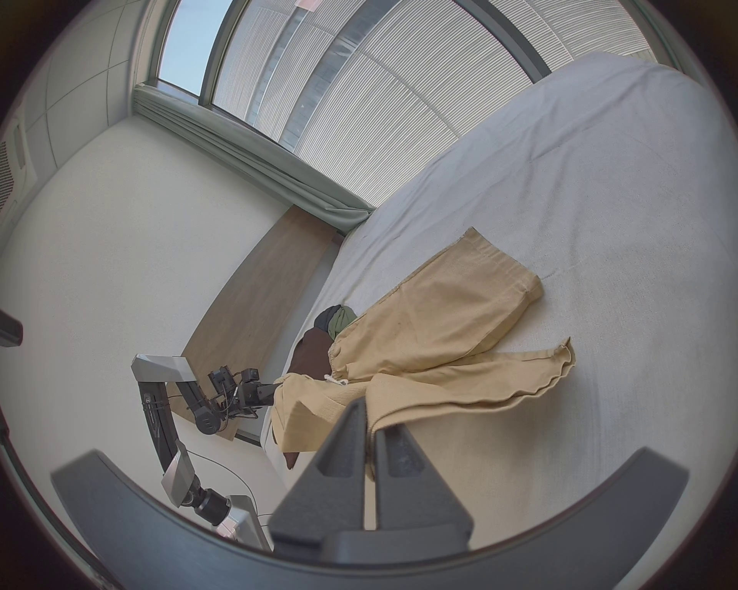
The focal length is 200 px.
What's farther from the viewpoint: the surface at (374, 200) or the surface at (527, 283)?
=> Farther: the surface at (374, 200)
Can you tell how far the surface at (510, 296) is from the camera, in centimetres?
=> Looks like 21 cm.
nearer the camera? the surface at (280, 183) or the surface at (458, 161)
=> That would be the surface at (458, 161).
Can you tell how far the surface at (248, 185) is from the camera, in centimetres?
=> Its depth is about 118 cm.
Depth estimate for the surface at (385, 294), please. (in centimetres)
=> Its depth is about 52 cm.
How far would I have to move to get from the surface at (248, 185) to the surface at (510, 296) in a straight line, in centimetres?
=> Somewhere around 162 cm.
